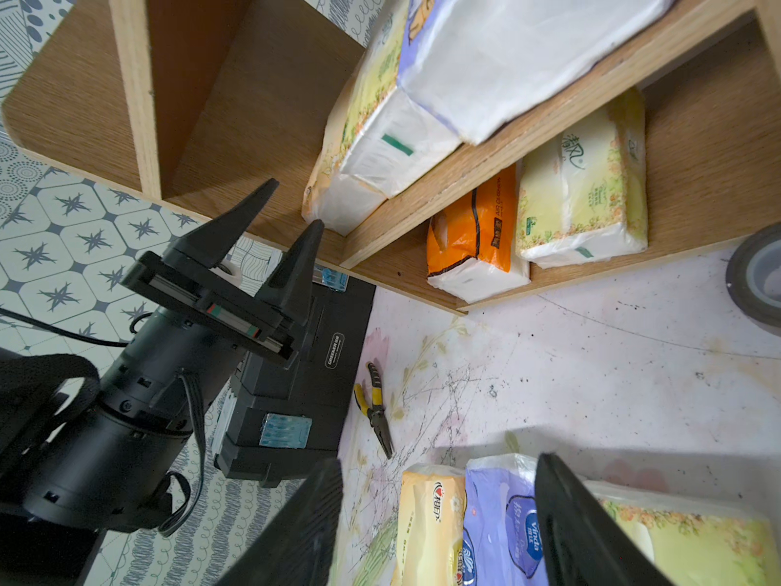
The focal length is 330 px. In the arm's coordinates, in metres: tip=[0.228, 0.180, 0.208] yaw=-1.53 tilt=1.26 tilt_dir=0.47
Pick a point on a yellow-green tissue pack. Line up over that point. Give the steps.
Yellow-green tissue pack: at (581, 194)
Spot straight below the gripper: (670, 497)
Offset right in the picture ≈ 0.016 m (as if seen from straight overhead; perspective puts the point's pixel left of the landing spot)
Offset up in the picture ≈ 0.179 m
Picture right, in the arm's axes = (cos(yaw), sin(yaw)) = (cos(-1.53), sin(-1.53)) = (0.041, -0.999)
Picture up, in the arm's axes = (-sin(yaw), cos(yaw)) = (0.999, 0.041)
Move = offset right × picture right + offset up × picture up = 0.016 × (0.041, -0.999) + 0.179 × (0.999, 0.041) = (0.179, -0.009) m
Goal = tip + move = (0.228, 0.180) + (0.179, -0.009) = (0.407, 0.171) m
Distance to move = √(0.179² + (-0.009)²) = 0.179 m
Already lined up (within 0.02 m)? 0.179 ≥ 0.02, so no
